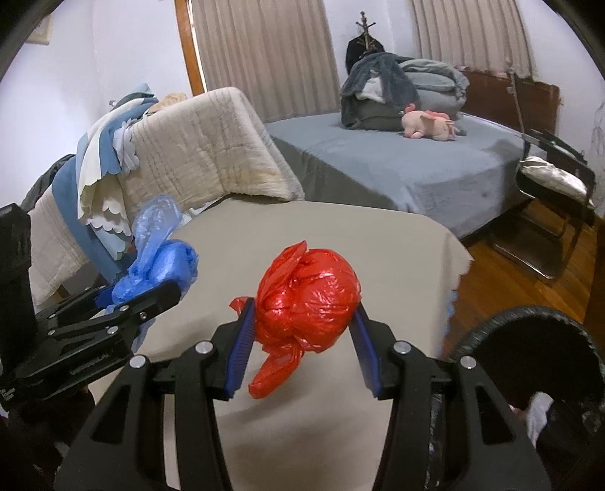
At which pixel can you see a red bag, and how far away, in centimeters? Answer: <308, 298>, 11.0 cm
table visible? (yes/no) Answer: yes
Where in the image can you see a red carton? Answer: No red carton in view, so I can't say.
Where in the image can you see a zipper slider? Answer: I don't see a zipper slider.
